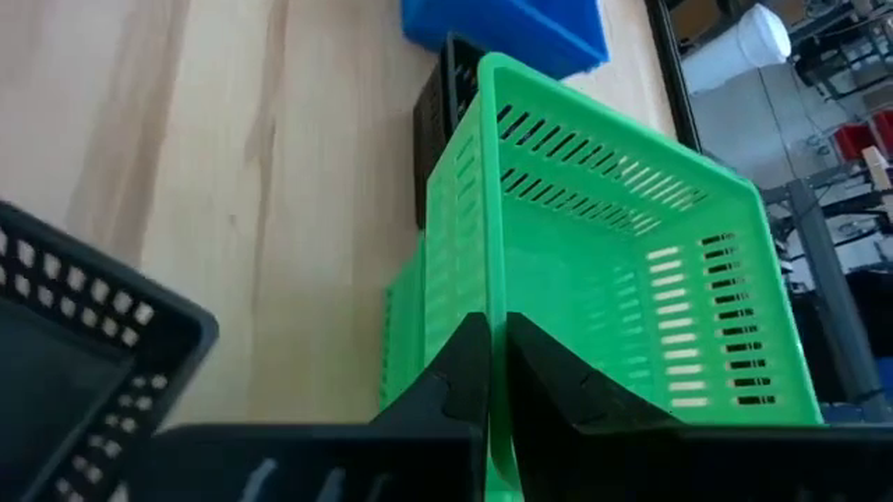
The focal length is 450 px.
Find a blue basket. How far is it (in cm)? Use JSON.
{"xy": [547, 32], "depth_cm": 29.5}
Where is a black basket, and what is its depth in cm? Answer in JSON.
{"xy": [106, 340], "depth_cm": 15.5}
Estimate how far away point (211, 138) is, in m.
0.21
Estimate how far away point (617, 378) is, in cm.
19.4
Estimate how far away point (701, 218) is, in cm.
19.8
